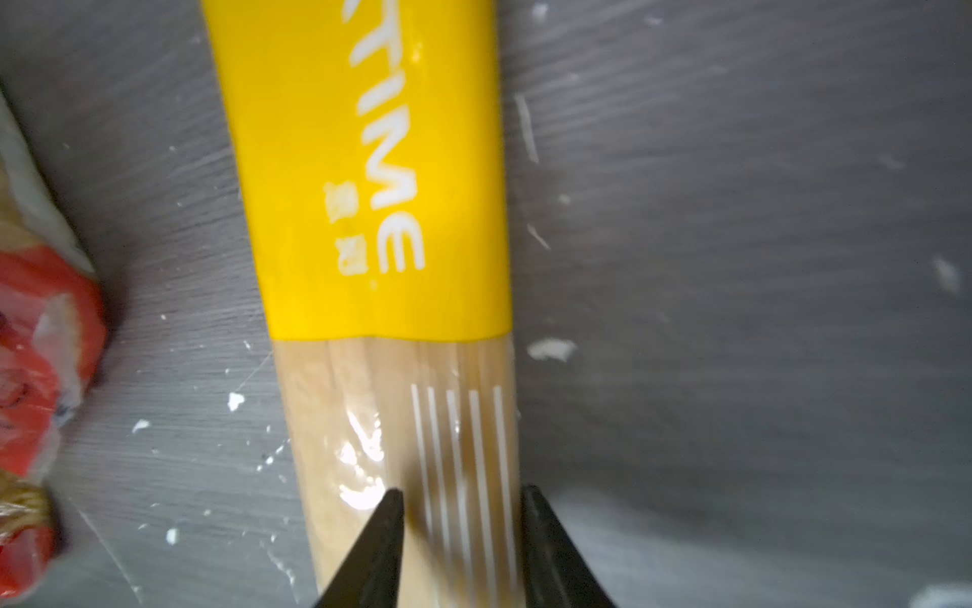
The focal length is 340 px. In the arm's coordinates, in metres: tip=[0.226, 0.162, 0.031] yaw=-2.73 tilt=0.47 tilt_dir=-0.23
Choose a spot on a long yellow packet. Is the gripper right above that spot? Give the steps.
Long yellow packet: at (362, 85)
Where the gripper would land: (460, 501)
Error right in the picture: about -0.021 m
Error up in the picture: about 0.099 m
Picture right, in the arm's axes = (cos(yaw), sin(yaw)) = (cos(-2.73), sin(-2.73)) = (-0.916, -0.400)
Picture up, in the arm's axes = (-sin(yaw), cos(yaw)) = (0.400, -0.916)
Move = error right * picture right + error up * picture up = -0.021 * (-0.916, -0.400) + 0.099 * (0.400, -0.916) = (0.059, -0.082) m
Target = tip + move = (0.226, 0.162) + (0.059, -0.082) = (0.285, 0.080) m
Length of the move = sqrt(0.059^2 + (-0.082)^2) = 0.101 m
Lined up (within 0.02 m)? 0.101 >= 0.02, so no
